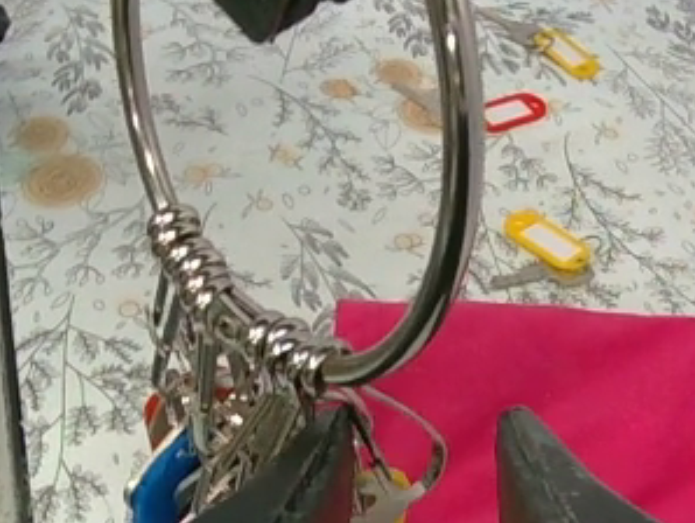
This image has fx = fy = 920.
- Work out how far pixel <129, 395> is from the camera's viewpoint. [centimetres]
- 38.4cm.
- Does pixel <567, 64> lie beyond 110cm of the camera? (Y/N)
- N.
- Pixel <206, 344> is how far from the camera? [centimetres]
- 16.3cm.
